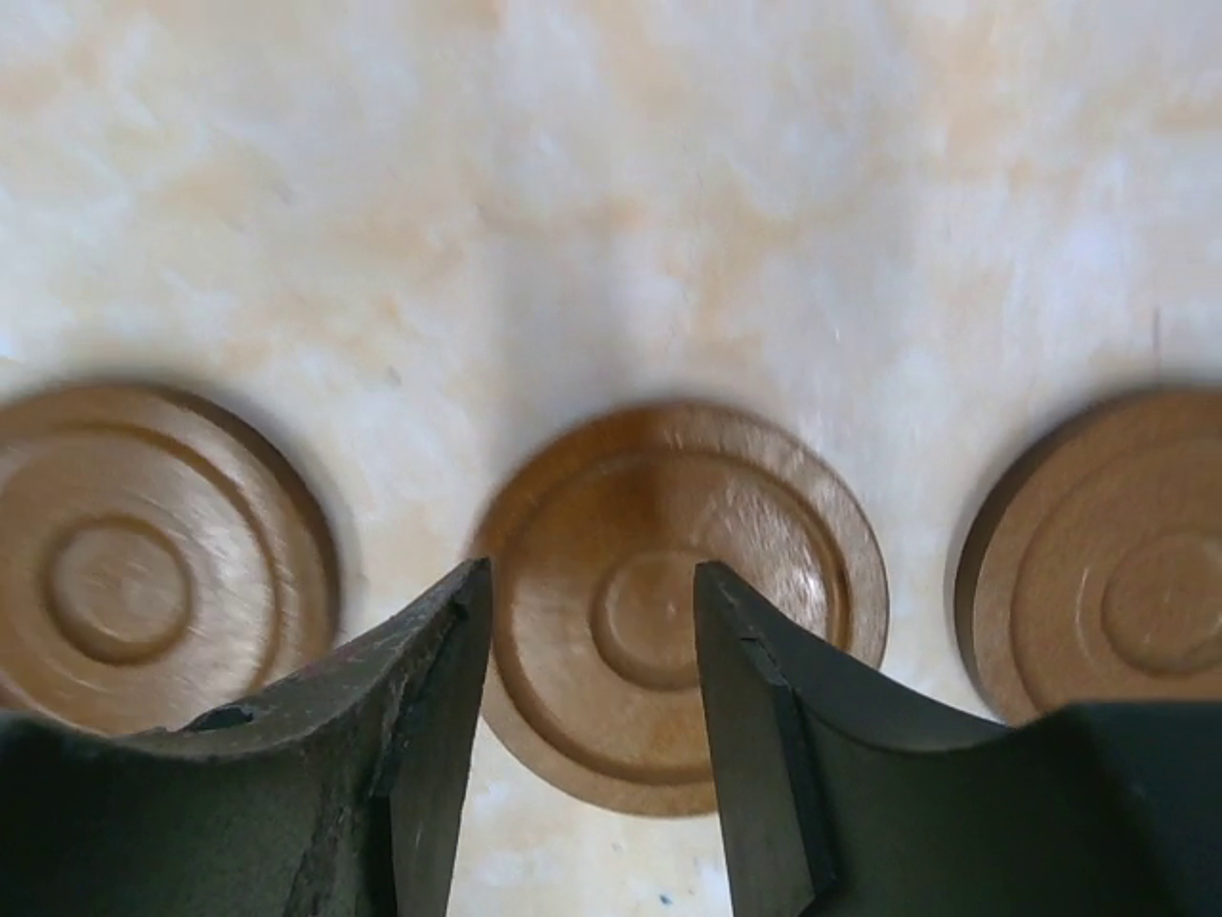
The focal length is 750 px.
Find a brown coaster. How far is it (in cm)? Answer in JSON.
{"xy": [596, 535], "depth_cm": 18.7}
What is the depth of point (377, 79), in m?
0.175
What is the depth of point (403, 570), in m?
0.197
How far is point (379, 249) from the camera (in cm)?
18.2
